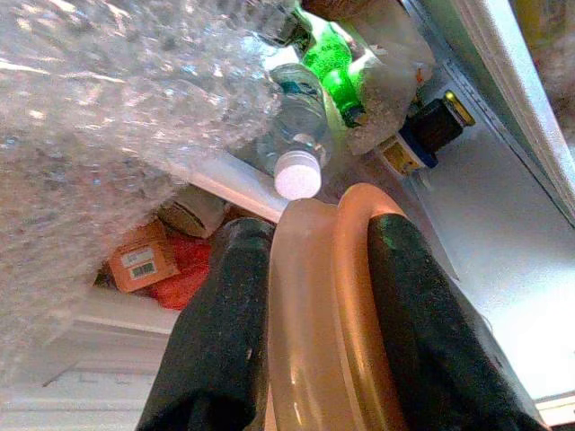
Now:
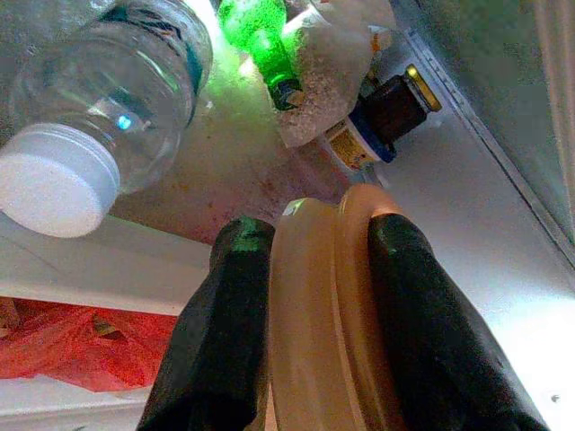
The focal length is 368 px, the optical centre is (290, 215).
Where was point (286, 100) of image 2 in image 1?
[353, 120]
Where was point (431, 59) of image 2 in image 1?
[466, 84]
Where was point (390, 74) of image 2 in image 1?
[431, 98]
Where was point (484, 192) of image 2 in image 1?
[513, 189]
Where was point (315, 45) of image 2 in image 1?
[374, 80]
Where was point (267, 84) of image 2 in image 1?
[339, 109]
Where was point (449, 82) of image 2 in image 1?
[482, 102]
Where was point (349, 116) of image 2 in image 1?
[399, 131]
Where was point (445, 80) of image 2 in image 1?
[478, 100]
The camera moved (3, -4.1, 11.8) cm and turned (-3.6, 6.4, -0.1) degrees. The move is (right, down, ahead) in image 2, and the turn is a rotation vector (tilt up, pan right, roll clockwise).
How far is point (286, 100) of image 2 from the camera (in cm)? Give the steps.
Same point in image 1: (353, 120)
Lens distortion: small
Without the rotation = (353, 120) rotated by (3.6, -6.4, 0.1) degrees = (312, 96)
Parallax in x = 312 - 286 = 26 px
Pixels from centre = 312 - 290 = 22 px
Depth = (focal length × move right - pixels from centre × move ahead) / parallax = (368 × 3 - 22 × 11.8) / 26 = (1104 - 259.6) / 26 = 844.4 / 26 = 32.5 cm
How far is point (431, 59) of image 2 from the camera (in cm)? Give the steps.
Same point in image 1: (466, 84)
Lens distortion: small
Without the rotation = (466, 84) rotated by (3.6, -6.4, 0.1) degrees = (422, 64)
Parallax in x = 422 - 431 = -9 px, too small to triangulate
Depth by eye ≈ 47.1 cm
